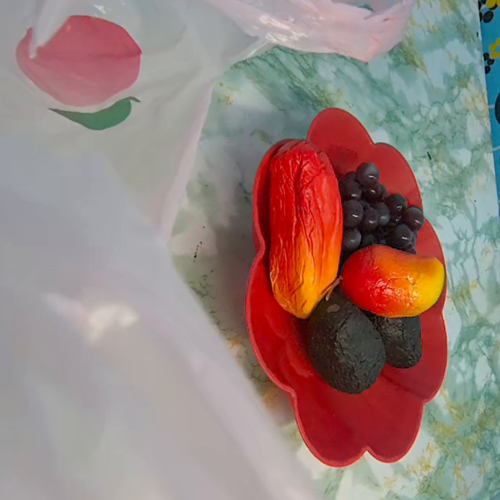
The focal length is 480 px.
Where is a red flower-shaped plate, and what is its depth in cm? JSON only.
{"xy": [349, 424], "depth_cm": 37.9}
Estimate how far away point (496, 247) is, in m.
0.74
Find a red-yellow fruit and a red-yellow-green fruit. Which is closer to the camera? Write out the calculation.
Red-yellow fruit: pixel (306, 204), depth: about 31.6 cm
Red-yellow-green fruit: pixel (392, 283), depth: about 35.5 cm
Comparison: 31.6 < 35.5
Closer: red-yellow fruit
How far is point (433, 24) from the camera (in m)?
0.64
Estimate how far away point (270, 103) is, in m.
0.39
